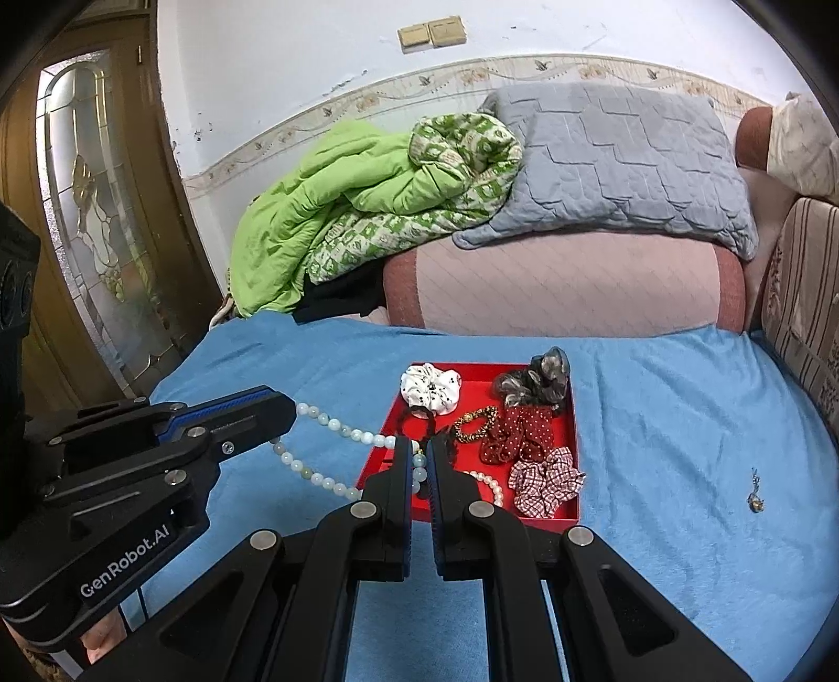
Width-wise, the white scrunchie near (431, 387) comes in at 8.3 centimetres.
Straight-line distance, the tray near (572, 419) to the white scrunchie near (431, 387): 19.1 centimetres.
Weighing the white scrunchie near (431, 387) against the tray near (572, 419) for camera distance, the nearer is the tray.
